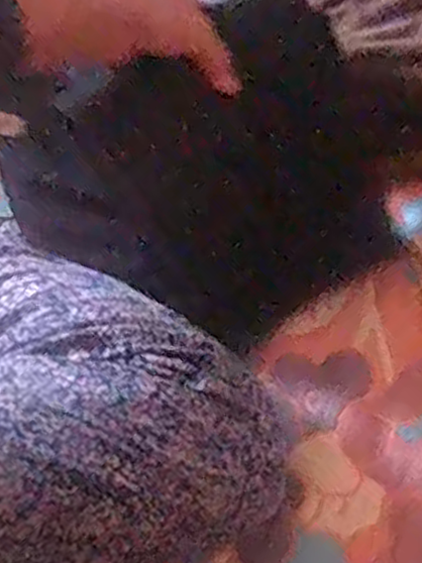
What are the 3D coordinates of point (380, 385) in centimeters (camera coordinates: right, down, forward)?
(13.5, 8.4, 57.6)

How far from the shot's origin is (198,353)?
48.0 centimetres

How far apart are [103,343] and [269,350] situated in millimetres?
168

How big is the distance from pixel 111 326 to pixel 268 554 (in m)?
0.197

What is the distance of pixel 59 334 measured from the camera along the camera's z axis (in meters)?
0.472

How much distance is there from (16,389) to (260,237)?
0.834ft

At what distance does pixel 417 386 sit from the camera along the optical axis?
575 millimetres

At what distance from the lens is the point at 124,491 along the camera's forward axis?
427mm

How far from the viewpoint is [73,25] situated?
0.461 metres

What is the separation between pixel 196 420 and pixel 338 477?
147 millimetres

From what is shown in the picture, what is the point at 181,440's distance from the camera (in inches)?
17.49

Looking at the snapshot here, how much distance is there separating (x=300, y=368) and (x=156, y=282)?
0.447ft

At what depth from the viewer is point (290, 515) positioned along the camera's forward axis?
521 millimetres

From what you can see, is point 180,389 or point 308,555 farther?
point 308,555

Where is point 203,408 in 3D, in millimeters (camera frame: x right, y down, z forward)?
(-4, 79, 456)

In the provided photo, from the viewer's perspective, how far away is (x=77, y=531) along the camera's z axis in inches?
16.66

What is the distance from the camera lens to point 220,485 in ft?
1.467

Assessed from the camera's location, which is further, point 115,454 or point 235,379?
point 235,379

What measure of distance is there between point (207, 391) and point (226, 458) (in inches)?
1.69

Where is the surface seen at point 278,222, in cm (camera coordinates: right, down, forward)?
(5.8, -4.9, 62.2)
